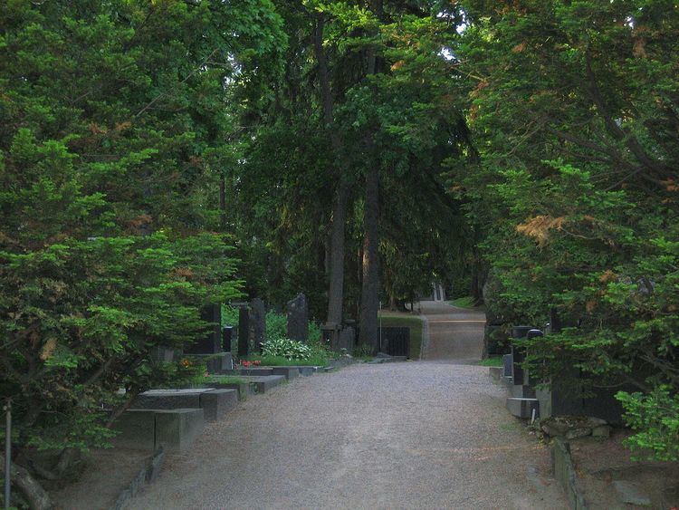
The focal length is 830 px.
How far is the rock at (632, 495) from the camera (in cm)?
751.2
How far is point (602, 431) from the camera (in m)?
9.219
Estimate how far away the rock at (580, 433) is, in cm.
925.0
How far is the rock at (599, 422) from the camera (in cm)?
928.9
